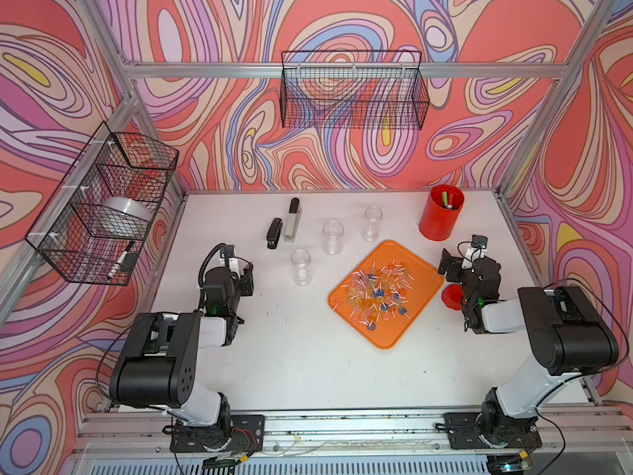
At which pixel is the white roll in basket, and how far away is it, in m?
(116, 215), 0.711 m
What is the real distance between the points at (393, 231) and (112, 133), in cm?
82.9
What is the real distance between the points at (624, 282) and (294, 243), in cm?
84.1
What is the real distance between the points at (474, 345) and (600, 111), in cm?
65.6
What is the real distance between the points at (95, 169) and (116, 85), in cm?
29.0
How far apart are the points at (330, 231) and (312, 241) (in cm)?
10.4
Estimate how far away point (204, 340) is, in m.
0.59
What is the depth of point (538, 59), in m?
0.92
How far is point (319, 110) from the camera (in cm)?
102.7
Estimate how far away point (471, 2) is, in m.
0.82
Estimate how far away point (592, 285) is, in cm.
85.1
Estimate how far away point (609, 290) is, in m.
0.79
